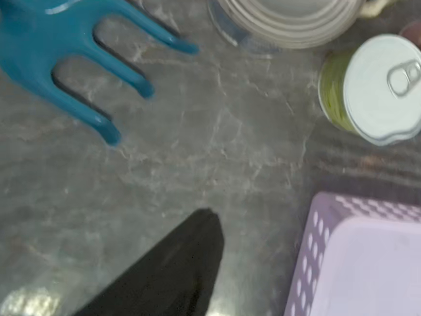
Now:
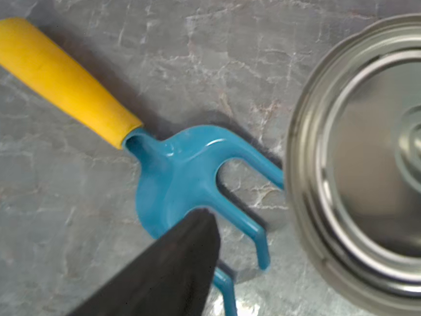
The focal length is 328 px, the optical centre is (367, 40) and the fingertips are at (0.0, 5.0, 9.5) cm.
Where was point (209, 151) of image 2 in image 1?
[82, 5]
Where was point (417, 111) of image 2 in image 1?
out of view
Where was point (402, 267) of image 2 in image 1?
[281, 21]
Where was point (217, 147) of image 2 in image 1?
[92, 2]
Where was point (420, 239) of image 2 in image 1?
[292, 7]
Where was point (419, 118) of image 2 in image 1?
out of view
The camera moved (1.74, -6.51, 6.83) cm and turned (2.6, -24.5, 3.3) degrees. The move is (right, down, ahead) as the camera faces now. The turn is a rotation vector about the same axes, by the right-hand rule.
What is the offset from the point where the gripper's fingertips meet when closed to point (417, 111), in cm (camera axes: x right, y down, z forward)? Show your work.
In image 1: out of view, so can't triangulate
Estimated depth: about 10.5 cm
Right of the camera: about 1.6 cm
Down from the camera: about 2.1 cm
Offset = (right, down, depth) - fingertips = (1.6, 2.1, 10.5) - (0.0, 5.0, 9.5) = (1.6, -2.9, 1.0) cm
Would closing now pinch that exact spot? no
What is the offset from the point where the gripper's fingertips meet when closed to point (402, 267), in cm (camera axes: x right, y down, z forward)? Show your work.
In image 1: (281, 21)
Lens distortion: small
With the camera's turn undone = (281, 21) rotated by (-2.6, 24.5, -3.3) degrees = (423, 37)
Parallax in y = 37 - 267 = -230 px
Pixels from centre = 37 - 40 = -3 px
Depth = (focal length * move down - pixels from centre * move ahead) / parallax = (328 * (-6.51) - (-3) * 6.83) / (-230) = (-2135.28 - (-20.49)) / (-230) = -2114.79 / (-230) = 9.2 cm
Right of the camera: about 1.0 cm
Down from the camera: about 6.0 cm
Offset = (right, down, depth) - fingertips = (1.0, 6.0, 9.2) - (0.0, 5.0, 9.5) = (1.0, 1.0, -0.3) cm
Would closing now pinch that exact spot? yes
